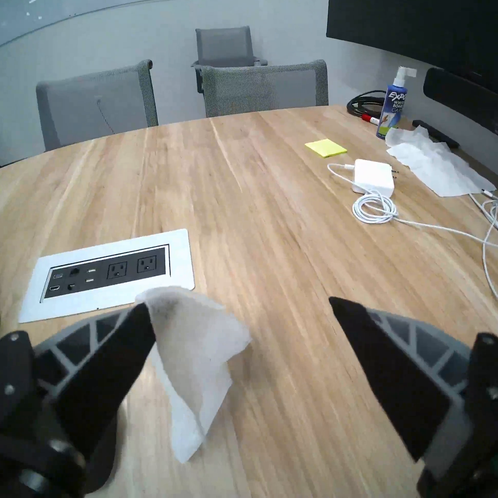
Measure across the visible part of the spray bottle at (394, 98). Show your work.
Actual size ≈ 18.9 cm
Opposite edges: (381, 138), (406, 67)
Size in pixels = √((406 − 381)² + (138 − 67)²) = 75 px
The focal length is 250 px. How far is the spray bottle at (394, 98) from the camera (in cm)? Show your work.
Distance = focal length × actual size / size in pixels = 250 × 18.9 / 75 = 63.0 cm
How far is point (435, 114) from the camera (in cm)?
68.7
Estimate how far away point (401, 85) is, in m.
0.564
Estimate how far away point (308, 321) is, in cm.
28.8
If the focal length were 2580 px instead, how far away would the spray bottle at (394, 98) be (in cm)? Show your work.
Distance = focal length × actual size / size in pixels = 2580 × 18.9 / 75 = 650.2 cm
